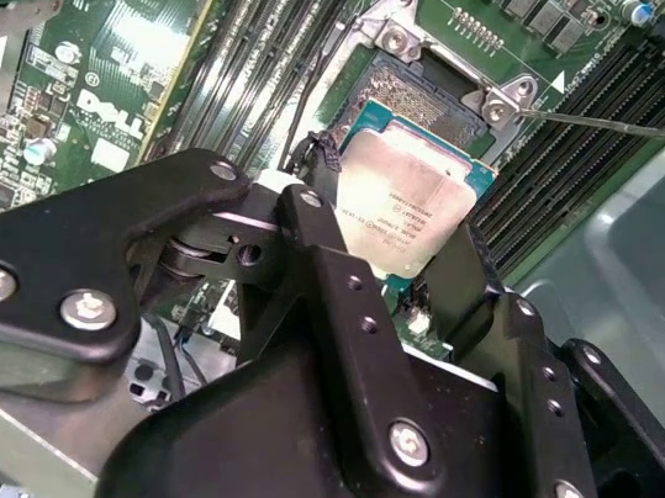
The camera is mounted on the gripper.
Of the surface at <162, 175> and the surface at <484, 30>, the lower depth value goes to the surface at <162, 175>.
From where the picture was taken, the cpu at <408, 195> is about 15 cm away.
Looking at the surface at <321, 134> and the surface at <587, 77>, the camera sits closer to the surface at <321, 134>.
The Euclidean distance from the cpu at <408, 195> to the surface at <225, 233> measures 6 cm.
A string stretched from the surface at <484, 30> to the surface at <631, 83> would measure 6 cm.
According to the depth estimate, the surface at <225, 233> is 11 cm from the camera.
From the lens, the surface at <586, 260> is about 20 cm away.
